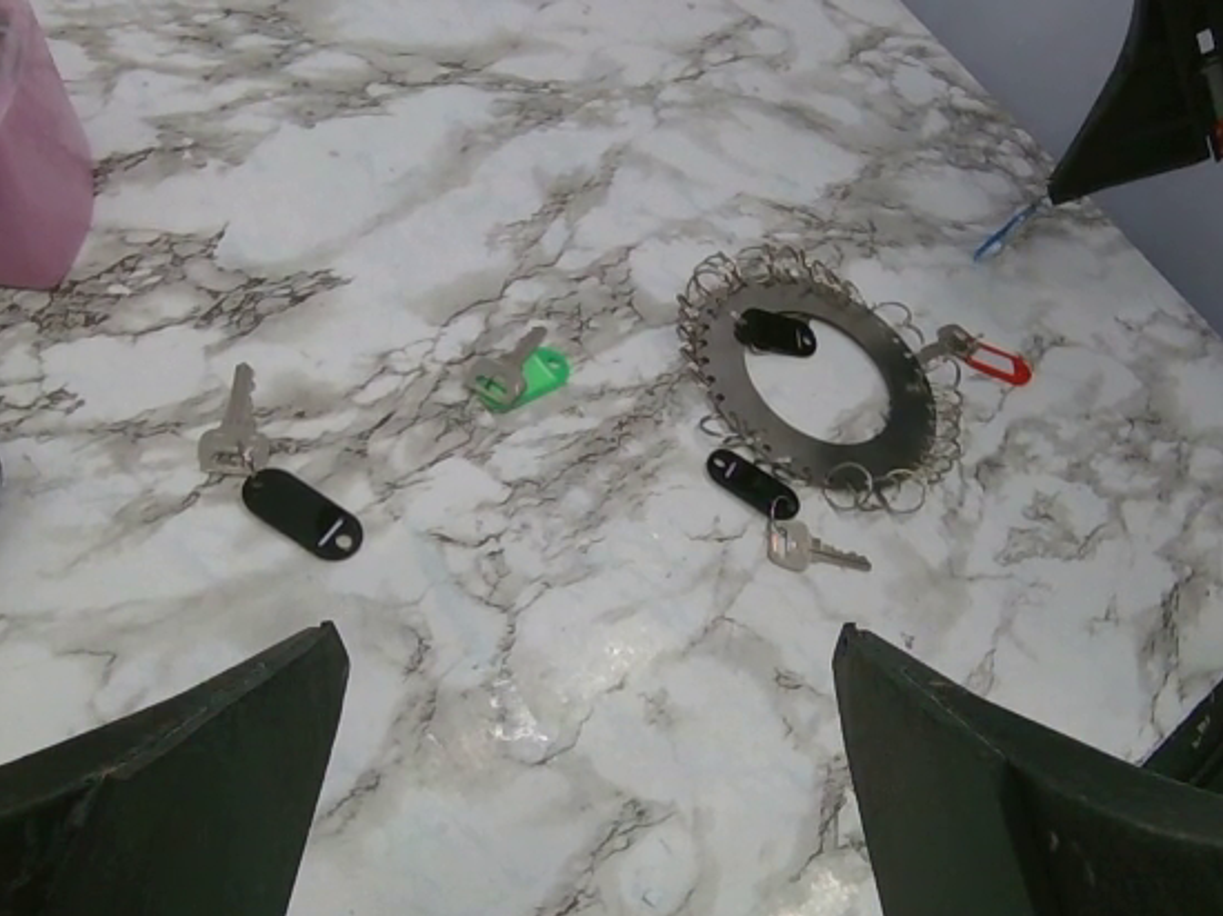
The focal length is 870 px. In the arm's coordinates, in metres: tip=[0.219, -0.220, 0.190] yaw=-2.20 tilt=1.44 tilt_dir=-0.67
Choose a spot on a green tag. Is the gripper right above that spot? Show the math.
Green tag: pixel (545, 367)
Going straight down, the gripper lands at: (442, 861)
Offset right in the picture ≈ 0.022 m
Offset up in the picture ≈ 0.218 m
Picture right, in the arm's axes = (cos(yaw), sin(yaw)) = (cos(-2.20), sin(-2.20)) = (-0.589, -0.808)
Picture up, in the arm's axes = (-sin(yaw), cos(yaw)) = (0.808, -0.589)
Move = offset right × picture right + offset up × picture up = 0.022 × (-0.589, -0.808) + 0.218 × (0.808, -0.589) = (0.163, -0.146) m
New position = tip + move = (0.219, -0.220) + (0.163, -0.146) = (0.382, -0.366) m
Distance to move = √(0.163² + (-0.146)²) = 0.219 m
Lined up (within 0.02 m)? 0.219 ≥ 0.02, so no
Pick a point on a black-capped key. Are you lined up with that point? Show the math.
Black-capped key: pixel (279, 499)
Going straight down, the gripper lands at: (442, 861)
Offset right in the picture ≈ -0.077 m
Offset up in the picture ≈ 0.125 m
Picture right, in the arm's axes = (cos(yaw), sin(yaw)) = (cos(-2.20), sin(-2.20)) = (-0.589, -0.808)
Picture up, in the arm's axes = (-sin(yaw), cos(yaw)) = (0.808, -0.589)
Move = offset right × picture right + offset up × picture up = -0.077 × (-0.589, -0.808) + 0.125 × (0.808, -0.589) = (0.146, -0.011) m
New position = tip + move = (0.219, -0.220) + (0.146, -0.011) = (0.365, -0.231) m
Distance to move = √(0.146² + (-0.011)²) = 0.146 m
Lined up (within 0.02 m)? 0.146 ≥ 0.02, so no
